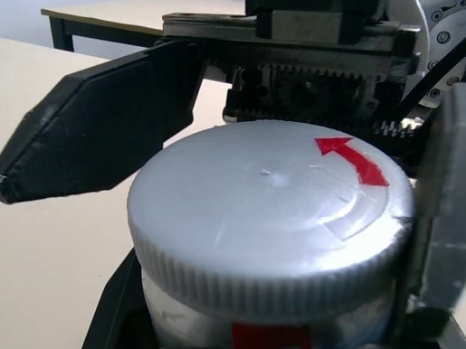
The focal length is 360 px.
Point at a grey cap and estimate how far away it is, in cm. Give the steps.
Position in the image: (266, 222)
Endpoints: (129, 222), (412, 222)
Span in pixels = 412 - 129 = 283 px
Physical span ≈ 5.5 cm
Distance = focal length × physical span / span in pixels = 360 × 5.5 / 283 = 7.0 cm
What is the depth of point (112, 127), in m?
0.116
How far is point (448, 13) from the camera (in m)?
0.168
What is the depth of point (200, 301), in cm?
6.4
